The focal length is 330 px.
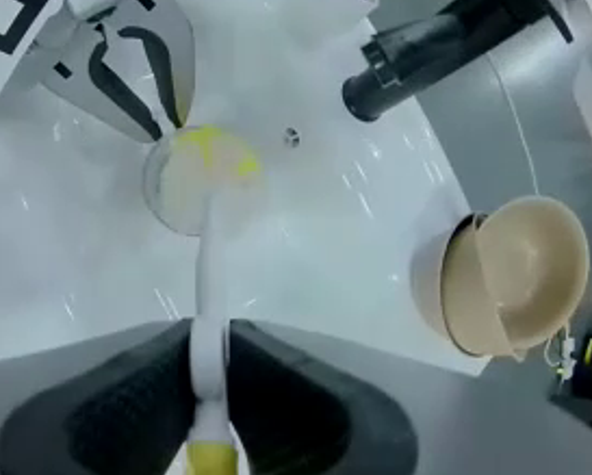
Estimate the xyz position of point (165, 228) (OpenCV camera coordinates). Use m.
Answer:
(-0.085, -0.004, 0.206)

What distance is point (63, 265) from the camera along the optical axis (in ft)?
0.573

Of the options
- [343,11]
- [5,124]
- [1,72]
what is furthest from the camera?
[343,11]

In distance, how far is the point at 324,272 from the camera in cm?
26.2

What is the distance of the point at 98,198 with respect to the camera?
0.186 m

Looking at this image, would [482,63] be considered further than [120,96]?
Yes

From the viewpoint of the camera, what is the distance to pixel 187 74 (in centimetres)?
19.0

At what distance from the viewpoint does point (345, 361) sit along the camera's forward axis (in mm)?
87

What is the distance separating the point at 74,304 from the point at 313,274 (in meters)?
0.169

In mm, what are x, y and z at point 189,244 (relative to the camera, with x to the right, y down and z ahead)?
(-70, 6, 211)

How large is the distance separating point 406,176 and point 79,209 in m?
0.271

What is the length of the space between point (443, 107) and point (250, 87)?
3.955ft

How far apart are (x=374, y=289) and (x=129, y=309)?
0.191m

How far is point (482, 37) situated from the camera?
0.167 meters

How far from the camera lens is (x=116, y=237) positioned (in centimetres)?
19.1

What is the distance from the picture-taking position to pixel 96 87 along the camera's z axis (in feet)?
0.532

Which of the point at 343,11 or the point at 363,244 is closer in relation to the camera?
the point at 343,11

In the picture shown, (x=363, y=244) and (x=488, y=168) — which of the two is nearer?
(x=363, y=244)

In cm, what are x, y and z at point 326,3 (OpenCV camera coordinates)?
(3.1, -17.4, 21.1)

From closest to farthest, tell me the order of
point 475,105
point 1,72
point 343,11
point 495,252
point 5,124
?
point 1,72 < point 5,124 < point 343,11 < point 495,252 < point 475,105

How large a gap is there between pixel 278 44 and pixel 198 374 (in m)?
0.259

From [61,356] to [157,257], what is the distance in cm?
13.8

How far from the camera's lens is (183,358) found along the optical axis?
0.095m
